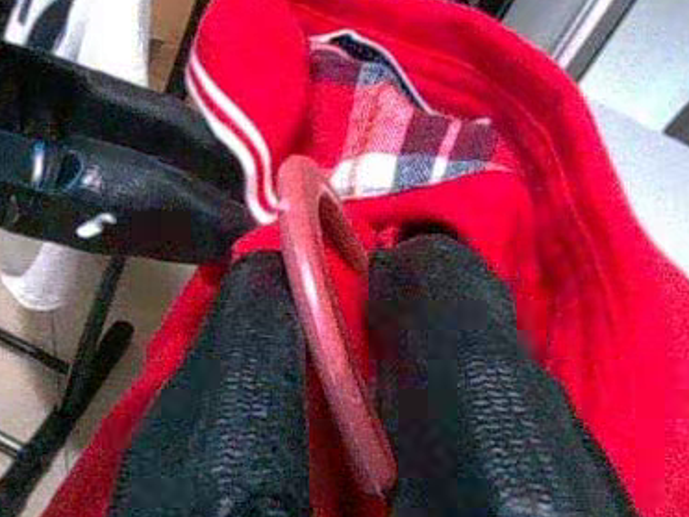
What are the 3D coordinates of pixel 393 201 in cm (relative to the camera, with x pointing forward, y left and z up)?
(13.5, -0.9, 1.1)

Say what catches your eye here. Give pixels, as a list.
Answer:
- thin pink hanger (332,323)

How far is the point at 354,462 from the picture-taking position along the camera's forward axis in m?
0.072

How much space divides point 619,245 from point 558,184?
0.018 meters

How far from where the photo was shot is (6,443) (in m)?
0.913

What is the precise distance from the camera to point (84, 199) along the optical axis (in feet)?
0.483

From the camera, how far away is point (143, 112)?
0.530ft

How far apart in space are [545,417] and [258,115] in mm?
93

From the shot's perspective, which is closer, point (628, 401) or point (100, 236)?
point (628, 401)

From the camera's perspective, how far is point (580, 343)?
0.121m

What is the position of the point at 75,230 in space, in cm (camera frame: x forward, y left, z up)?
(15.1, 5.6, 0.6)

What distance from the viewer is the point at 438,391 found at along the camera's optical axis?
0.067 m

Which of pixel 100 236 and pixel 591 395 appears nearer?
pixel 591 395

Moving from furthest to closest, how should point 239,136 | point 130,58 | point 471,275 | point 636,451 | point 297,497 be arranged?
point 130,58 > point 239,136 > point 636,451 > point 471,275 > point 297,497

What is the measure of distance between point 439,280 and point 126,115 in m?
0.106

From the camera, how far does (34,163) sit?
0.144 m

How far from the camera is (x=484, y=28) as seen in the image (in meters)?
0.151

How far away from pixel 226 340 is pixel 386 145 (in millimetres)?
84
